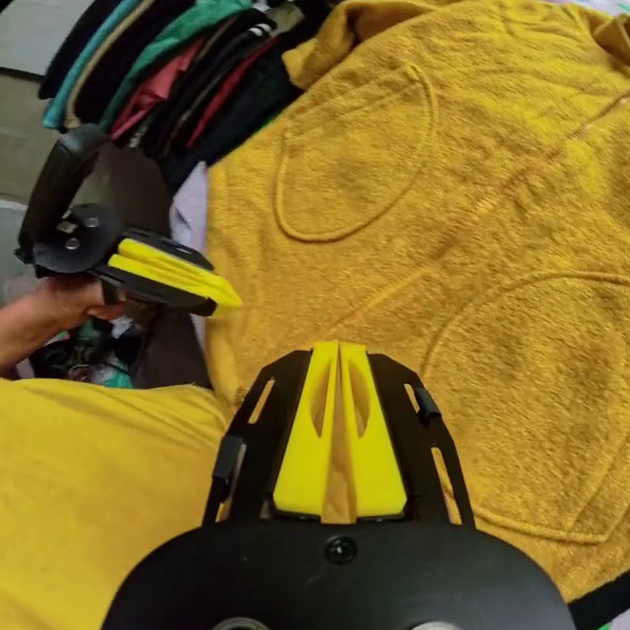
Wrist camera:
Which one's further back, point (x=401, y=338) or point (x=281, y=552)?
Point (x=401, y=338)
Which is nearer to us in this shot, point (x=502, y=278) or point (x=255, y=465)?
Point (x=255, y=465)
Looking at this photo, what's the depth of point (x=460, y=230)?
185 millimetres
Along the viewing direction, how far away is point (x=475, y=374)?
168 millimetres
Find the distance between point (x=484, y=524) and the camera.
139 millimetres
